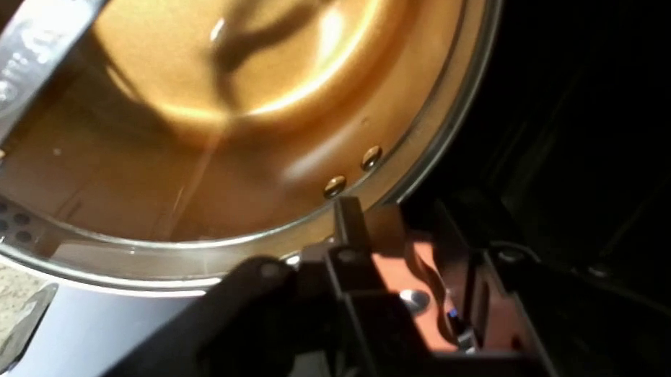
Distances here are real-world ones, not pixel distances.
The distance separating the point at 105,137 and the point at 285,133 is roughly 3.8 inches.
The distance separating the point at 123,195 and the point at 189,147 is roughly 2.2 inches.
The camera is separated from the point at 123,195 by 9.7 inches.
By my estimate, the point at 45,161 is 9.3 inches from the camera.
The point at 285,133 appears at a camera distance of 11.1 inches.
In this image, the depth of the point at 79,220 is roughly 8.8 inches.
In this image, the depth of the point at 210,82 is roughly 11.8 inches.
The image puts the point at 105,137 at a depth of 10.8 inches.
